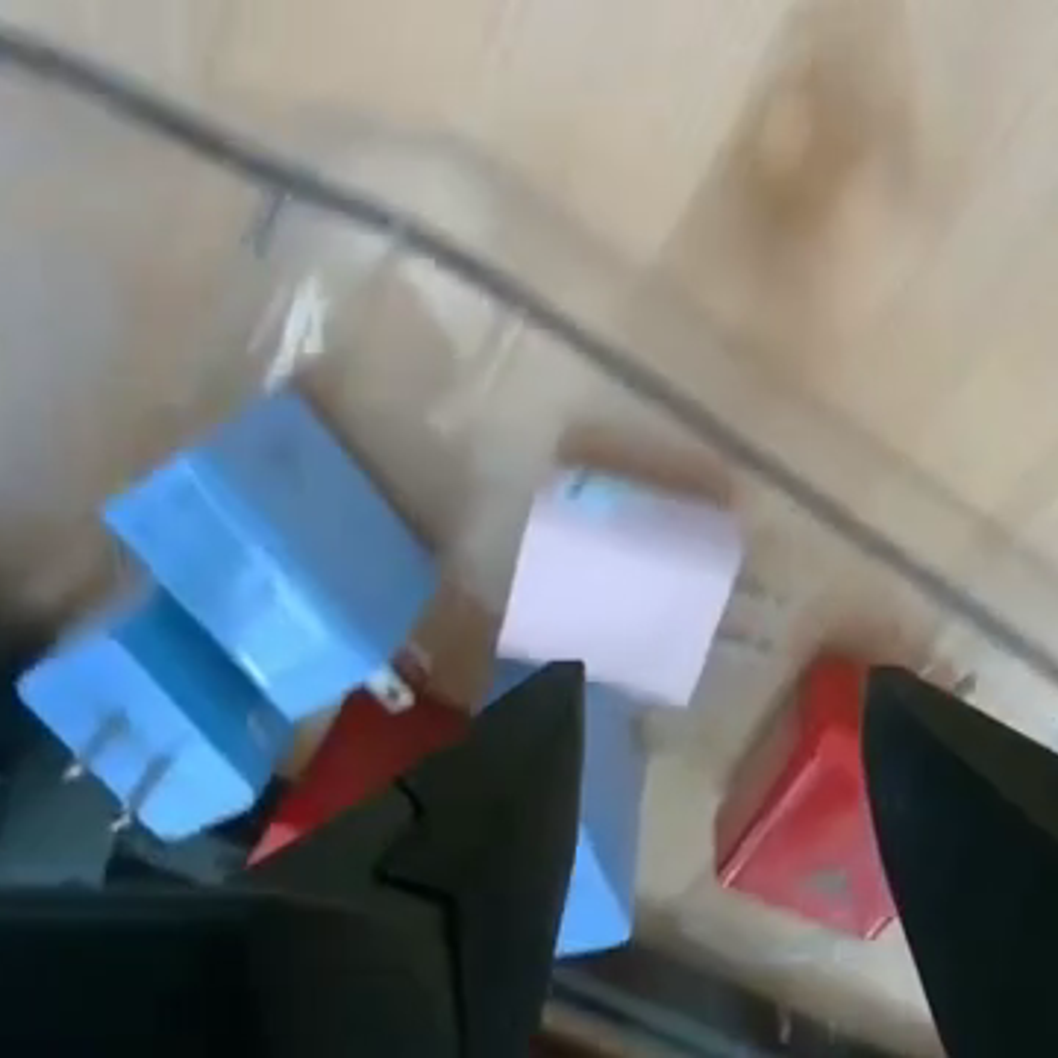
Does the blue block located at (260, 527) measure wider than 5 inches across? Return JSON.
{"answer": false}
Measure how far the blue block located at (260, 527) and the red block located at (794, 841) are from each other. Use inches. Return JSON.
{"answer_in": 5.4}
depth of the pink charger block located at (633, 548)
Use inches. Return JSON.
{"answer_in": 7.5}
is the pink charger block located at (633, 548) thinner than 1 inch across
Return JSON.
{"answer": false}
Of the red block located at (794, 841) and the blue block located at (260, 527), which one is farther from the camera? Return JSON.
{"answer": "red block"}
